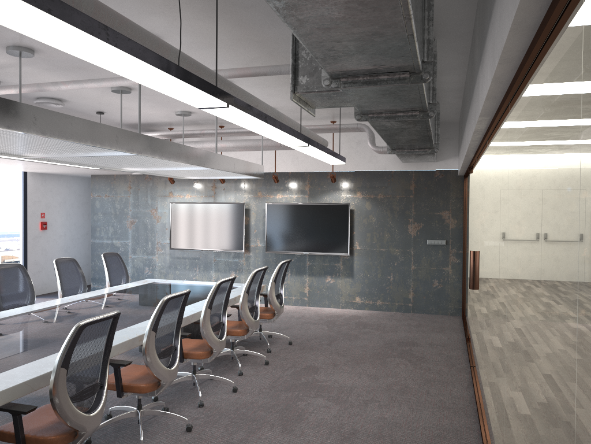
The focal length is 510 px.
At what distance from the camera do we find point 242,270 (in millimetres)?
10020

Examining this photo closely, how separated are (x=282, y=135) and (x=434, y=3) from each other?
1.58m

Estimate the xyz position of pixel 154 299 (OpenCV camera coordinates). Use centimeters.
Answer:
(-166, 91, 604)

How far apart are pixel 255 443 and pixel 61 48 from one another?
3.12 metres

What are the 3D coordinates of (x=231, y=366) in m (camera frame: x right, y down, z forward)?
(-0.74, 1.67, 5.92)

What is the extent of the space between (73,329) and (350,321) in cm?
595

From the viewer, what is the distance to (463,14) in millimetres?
4017

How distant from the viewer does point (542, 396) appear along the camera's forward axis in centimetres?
178

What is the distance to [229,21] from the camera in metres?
4.21

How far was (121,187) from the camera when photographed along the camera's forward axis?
10762 millimetres

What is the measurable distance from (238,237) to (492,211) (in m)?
6.64

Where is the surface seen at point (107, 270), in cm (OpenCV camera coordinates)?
(-269, 69, 731)

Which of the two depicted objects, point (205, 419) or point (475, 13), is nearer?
point (475, 13)

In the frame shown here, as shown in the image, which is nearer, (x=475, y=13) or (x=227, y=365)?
(x=475, y=13)

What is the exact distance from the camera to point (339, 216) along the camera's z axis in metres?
9.33

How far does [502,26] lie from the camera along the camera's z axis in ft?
6.71

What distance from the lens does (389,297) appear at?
923cm

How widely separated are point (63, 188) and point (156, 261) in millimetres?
2887

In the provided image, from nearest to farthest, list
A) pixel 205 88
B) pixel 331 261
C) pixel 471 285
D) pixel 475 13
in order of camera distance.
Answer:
pixel 205 88 < pixel 475 13 < pixel 471 285 < pixel 331 261

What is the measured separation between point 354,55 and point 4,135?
2537 mm

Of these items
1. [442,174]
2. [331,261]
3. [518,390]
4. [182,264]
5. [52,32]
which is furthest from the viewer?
[182,264]

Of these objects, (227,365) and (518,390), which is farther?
(227,365)

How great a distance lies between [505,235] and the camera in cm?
291
